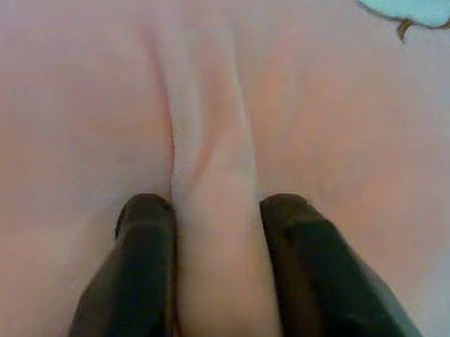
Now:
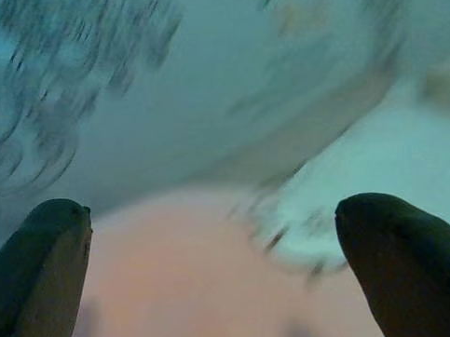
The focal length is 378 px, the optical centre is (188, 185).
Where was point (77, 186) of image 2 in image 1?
out of view
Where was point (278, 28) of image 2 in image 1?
out of view
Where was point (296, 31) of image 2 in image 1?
out of view
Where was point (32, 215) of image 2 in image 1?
on the gripper
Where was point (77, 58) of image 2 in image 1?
out of view
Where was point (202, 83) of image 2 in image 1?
out of view
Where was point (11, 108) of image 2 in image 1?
out of view
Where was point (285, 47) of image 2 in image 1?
out of view
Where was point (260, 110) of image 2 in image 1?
out of view
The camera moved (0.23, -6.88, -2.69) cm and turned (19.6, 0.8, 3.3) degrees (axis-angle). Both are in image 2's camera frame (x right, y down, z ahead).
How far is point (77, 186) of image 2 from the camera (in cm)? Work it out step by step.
Match in image 1: out of view, so can't triangulate
Estimated depth ≈ 30.2 cm
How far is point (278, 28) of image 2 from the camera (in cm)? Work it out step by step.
Match in image 1: out of view, so can't triangulate
Estimated depth ≈ 47.8 cm
